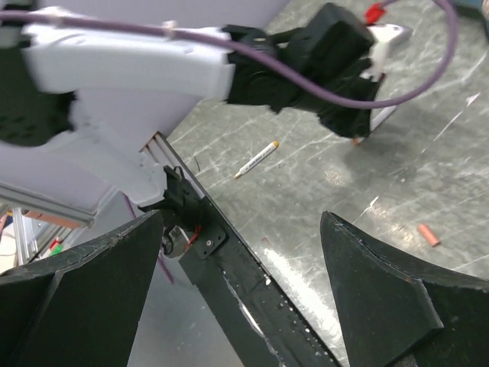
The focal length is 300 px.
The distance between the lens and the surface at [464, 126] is 44 centimetres.
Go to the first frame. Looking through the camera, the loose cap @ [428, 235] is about 41 centimetres away.
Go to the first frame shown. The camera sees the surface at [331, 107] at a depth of 39 centimetres.
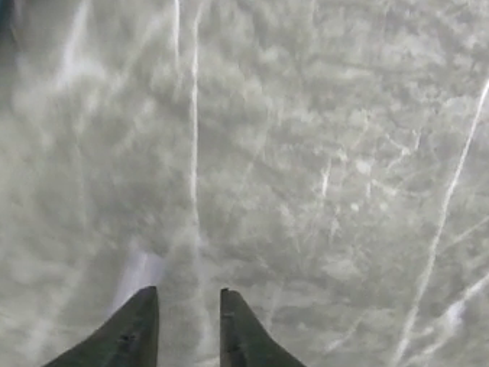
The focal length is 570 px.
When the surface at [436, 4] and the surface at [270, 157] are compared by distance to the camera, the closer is the surface at [270, 157].
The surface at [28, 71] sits 20 centimetres from the camera.
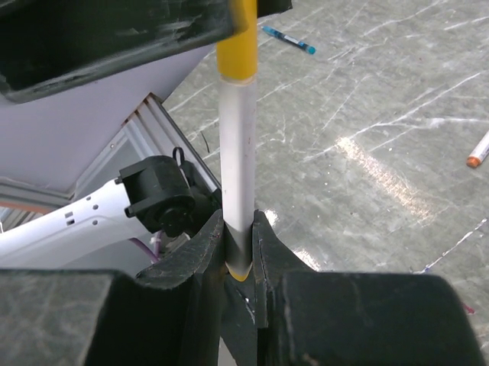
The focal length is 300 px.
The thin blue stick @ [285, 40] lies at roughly 49 centimetres from the camera.
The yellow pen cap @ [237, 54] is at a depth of 9 centimetres.
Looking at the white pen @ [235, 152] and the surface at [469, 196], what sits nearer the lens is the white pen @ [235, 152].
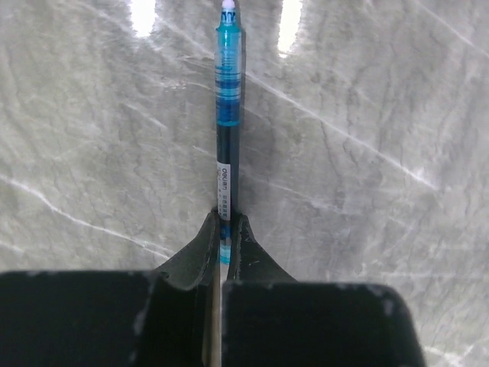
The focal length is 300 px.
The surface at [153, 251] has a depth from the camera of 16 centimetres.
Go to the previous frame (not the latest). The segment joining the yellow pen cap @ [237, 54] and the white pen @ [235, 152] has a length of 3 centimetres.
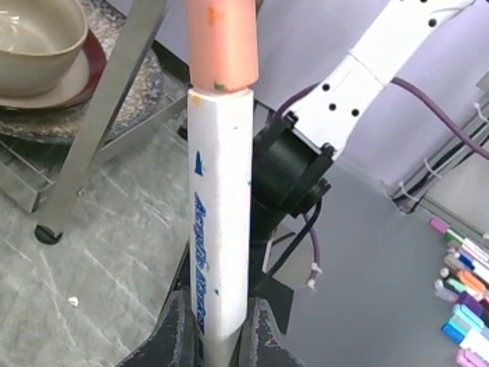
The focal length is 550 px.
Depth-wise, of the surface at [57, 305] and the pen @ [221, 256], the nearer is the pen @ [221, 256].
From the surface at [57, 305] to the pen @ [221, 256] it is 38 centimetres.
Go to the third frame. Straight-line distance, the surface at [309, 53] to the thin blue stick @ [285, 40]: 5 centimetres.
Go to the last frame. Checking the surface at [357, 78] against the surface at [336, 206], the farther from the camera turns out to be the surface at [336, 206].
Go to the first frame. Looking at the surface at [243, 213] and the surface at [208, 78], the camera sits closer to the surface at [208, 78].
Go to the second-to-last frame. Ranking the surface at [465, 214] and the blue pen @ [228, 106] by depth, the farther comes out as the surface at [465, 214].
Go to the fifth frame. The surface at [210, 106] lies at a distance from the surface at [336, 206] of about 69 centimetres.
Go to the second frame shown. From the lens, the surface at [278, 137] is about 25 centimetres away.
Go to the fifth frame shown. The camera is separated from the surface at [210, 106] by 9 centimetres.
